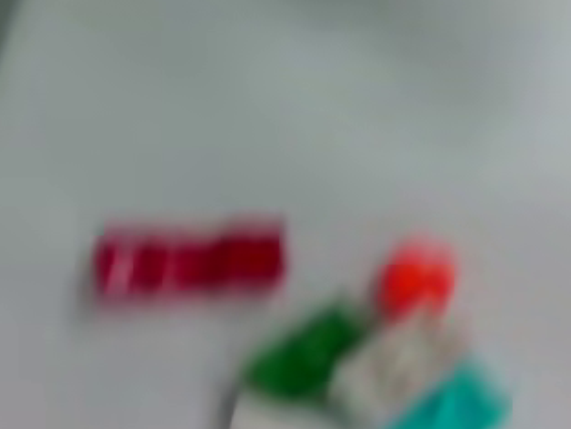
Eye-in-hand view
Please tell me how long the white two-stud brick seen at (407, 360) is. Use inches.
About 1.3 inches, I think.
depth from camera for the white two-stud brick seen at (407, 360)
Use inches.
Roughly 10.5 inches from the viewpoint.
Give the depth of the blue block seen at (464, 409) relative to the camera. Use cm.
The depth is 27.0 centimetres.
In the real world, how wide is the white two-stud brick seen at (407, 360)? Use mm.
My estimate is 17 millimetres.
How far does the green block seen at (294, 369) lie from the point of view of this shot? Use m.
I'd estimate 0.277 metres.
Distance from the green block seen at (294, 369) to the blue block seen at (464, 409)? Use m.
It's about 0.041 metres.
